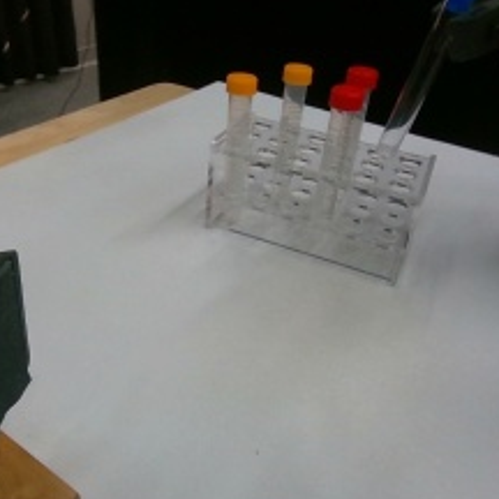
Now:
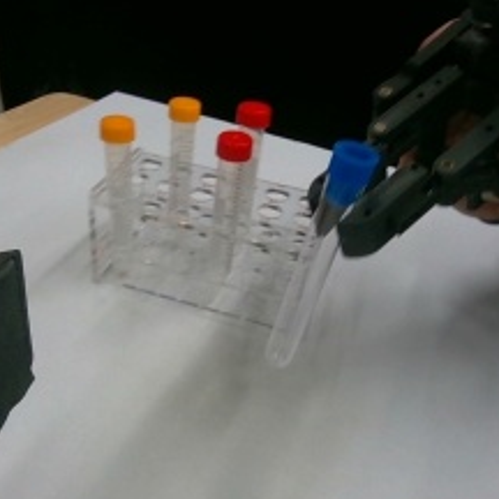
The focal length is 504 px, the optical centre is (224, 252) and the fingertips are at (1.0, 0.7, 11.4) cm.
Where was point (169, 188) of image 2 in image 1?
[279, 144]
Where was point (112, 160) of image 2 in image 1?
[233, 115]
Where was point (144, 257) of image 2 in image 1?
[252, 206]
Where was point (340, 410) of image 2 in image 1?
[434, 343]
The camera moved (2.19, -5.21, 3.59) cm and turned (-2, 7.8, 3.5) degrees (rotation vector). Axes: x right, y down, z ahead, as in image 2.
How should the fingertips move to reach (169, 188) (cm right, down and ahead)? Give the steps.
Same point in image 1: (279, 144)
Lens distortion: small
With the camera's turn undone = (279, 144) rotated by (2, -7.8, -3.5) degrees = (203, 125)
Disparity in y = 125 - 188 = -63 px
Pixels from centre = 125 - 252 = -127 px
Depth = (focal length * move down - pixels from centre * move ahead) / disparity = (504 * (-5.21) - (-127) * 3.59) / (-63) = (-2625.84 - (-455.93)) / (-63) = -2169.91 / (-63) = 34.4 cm
Right of the camera = (x - centre x) * depth / focal length = (169 - 224) * 34.4 / 504 = -3.8 cm
Down from the camera = (y - centre y) * depth / focal length = (188 - 252) * 34.4 / 504 = -4.4 cm
Offset = (right, down, depth) - fingertips = (-3.8, -4.4, 34.4) - (1.0, 0.7, 11.4) = (-4.8, -5.1, 23.0) cm
Between the fingers? no
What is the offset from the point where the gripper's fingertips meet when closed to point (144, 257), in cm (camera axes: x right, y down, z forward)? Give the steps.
Same point in image 1: (252, 206)
Lens distortion: small
With the camera's turn undone = (252, 206) rotated by (2, -7.8, -3.5) degrees = (180, 189)
Disparity in y = 189 - 257 = -68 px
Pixels from centre = 189 - 252 = -63 px
Depth = (focal length * move down - pixels from centre * move ahead) / disparity = (504 * (-5.21) - (-63) * 3.59) / (-68) = (-2625.84 - (-226.17)) / (-68) = -2399.67 / (-68) = 35.3 cm
Right of the camera = (x - centre x) * depth / focal length = (144 - 224) * 35.3 / 504 = -5.6 cm
Down from the camera = (y - centre y) * depth / focal length = (257 - 252) * 35.3 / 504 = 0.4 cm
Offset = (right, down, depth) - fingertips = (-5.6, 0.4, 35.3) - (1.0, 0.7, 11.4) = (-6.6, -0.3, 23.9) cm
Between the fingers? no
